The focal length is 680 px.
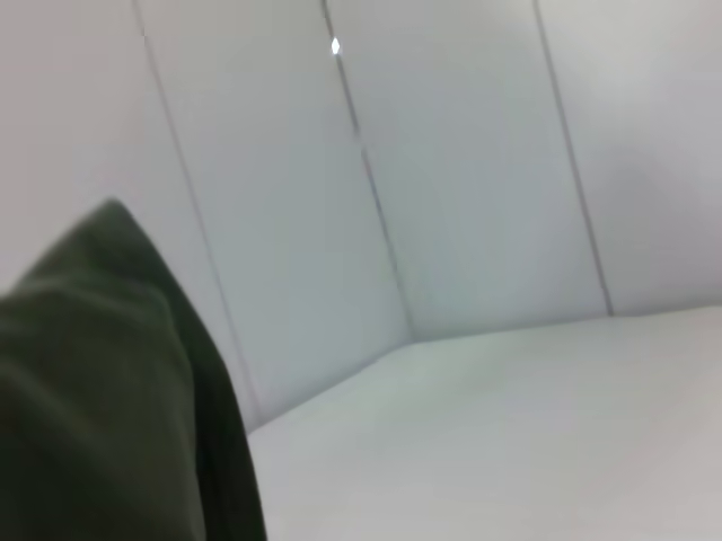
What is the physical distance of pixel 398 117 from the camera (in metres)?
1.219

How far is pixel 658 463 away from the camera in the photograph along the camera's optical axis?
1.677 ft

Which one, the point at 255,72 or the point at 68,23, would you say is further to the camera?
the point at 255,72

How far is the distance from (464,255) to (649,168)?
0.344m

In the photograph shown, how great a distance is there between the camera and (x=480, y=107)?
3.631ft

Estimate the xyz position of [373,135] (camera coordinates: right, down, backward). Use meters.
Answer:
(0.012, -0.255, -1.265)

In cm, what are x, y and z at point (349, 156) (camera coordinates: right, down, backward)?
(-3.3, -21.4, -124.5)

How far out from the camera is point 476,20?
1.076 m

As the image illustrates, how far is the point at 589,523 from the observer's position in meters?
0.457

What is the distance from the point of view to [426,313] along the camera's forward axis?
127.6 centimetres

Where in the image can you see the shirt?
[102, 395]

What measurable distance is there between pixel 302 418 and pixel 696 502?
2.012 ft

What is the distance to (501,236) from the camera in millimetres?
1134

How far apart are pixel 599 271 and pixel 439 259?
294 mm

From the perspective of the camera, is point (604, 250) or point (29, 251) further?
point (604, 250)

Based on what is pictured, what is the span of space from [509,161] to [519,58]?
0.157 metres

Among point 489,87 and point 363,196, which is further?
point 363,196

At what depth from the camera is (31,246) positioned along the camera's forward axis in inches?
32.31
